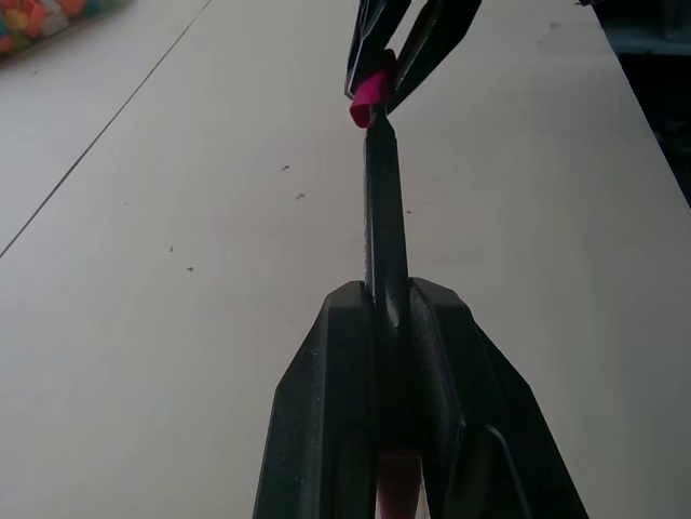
- ok so the marker at (383, 207) and the cap at (367, 97), which one is further away from the camera in this shot
= cap
- Roughly how far is the marker at (383, 207) from the surface at (439, 372) in the actual scene? In mm, please.
= 45
- Estimate how far from the lens the surface at (664, 183) is. In mm, please.
= 227
- How much more depth does the surface at (292, 182) have than the surface at (371, 275)? In mm, please.
= 155
- If I'm looking through this camera, how far away is the surface at (439, 372)? In mm, please.
= 64
- camera distance: the surface at (391, 448) less than the surface at (675, 221)?
= Yep
- how far between the cap at (367, 97) and the surface at (664, 183)
In mm, please.
= 195
